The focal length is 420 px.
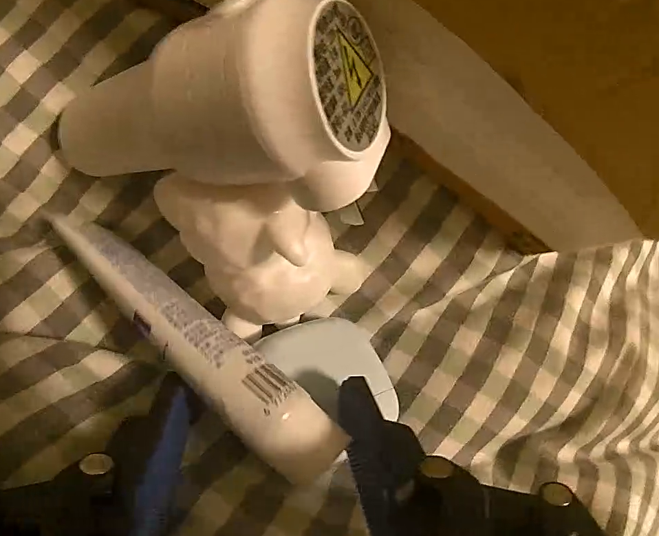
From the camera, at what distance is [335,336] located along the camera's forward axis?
13.4cm

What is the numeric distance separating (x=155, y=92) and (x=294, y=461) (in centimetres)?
9.1

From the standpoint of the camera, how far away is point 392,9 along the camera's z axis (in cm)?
10.1

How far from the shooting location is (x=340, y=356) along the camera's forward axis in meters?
0.133

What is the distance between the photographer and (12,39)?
118 millimetres

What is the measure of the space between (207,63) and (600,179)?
118mm

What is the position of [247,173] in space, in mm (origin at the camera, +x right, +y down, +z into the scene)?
(-17, -20, 87)

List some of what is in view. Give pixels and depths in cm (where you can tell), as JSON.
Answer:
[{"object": "pale blue lid", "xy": [329, 365], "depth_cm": 13.0}, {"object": "white tube", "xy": [212, 344], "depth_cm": 10.4}, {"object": "white hair dryer", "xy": [239, 103], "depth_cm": 7.4}, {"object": "white figurine", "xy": [260, 254], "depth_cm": 11.0}, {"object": "checked bedspread", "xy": [542, 365]}]

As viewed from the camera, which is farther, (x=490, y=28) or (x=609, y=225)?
(x=609, y=225)

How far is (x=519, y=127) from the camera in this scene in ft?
0.389

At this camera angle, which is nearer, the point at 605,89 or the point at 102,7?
the point at 605,89

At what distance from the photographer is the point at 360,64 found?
88 millimetres

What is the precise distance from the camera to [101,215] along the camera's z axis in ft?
0.422

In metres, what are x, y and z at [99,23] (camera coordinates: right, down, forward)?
(-0.086, -0.100, 0.132)

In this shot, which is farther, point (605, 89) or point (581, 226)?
point (581, 226)

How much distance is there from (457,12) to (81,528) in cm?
14.0

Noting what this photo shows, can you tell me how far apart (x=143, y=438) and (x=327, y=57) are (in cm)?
8.8

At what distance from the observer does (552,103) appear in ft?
0.337
